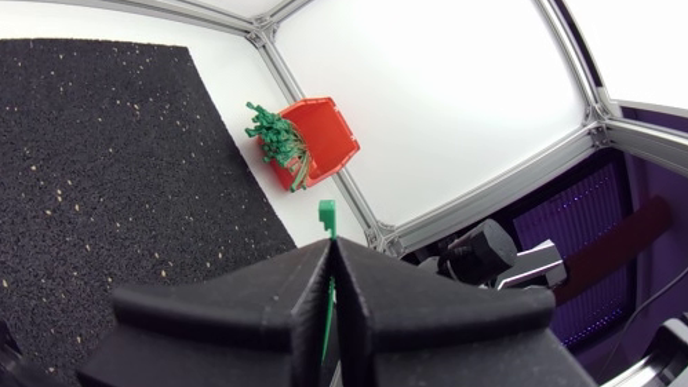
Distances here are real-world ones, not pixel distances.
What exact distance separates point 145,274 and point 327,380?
30.8cm

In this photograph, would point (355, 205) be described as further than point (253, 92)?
Yes

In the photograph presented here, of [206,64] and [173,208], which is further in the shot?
[206,64]

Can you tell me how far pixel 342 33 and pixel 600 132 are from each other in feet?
2.551

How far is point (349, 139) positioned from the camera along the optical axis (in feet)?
2.353

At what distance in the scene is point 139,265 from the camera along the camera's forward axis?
9.94 inches

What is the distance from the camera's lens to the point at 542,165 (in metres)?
0.728

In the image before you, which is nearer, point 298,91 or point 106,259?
point 106,259

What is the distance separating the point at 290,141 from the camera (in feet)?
1.713

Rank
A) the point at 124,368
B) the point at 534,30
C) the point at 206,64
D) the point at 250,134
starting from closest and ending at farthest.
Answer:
the point at 124,368
the point at 250,134
the point at 206,64
the point at 534,30

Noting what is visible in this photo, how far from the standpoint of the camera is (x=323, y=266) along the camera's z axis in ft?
0.269

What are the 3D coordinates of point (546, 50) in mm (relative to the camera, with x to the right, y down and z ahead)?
(560, -370, 654)

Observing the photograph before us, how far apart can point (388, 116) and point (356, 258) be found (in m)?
0.768

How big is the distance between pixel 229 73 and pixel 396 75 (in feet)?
1.389

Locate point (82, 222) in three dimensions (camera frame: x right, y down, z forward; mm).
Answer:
(-234, 34, 209)

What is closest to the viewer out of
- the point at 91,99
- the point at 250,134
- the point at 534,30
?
the point at 91,99

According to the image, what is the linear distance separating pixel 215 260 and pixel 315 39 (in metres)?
0.667

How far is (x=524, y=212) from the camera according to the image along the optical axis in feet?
7.942

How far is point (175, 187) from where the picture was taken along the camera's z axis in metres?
0.338

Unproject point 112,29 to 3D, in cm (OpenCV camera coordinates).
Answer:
(-34.1, -23.1, 31.7)

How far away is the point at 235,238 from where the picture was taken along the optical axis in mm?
399

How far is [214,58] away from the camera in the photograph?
0.559m

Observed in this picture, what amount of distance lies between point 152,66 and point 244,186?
0.234m
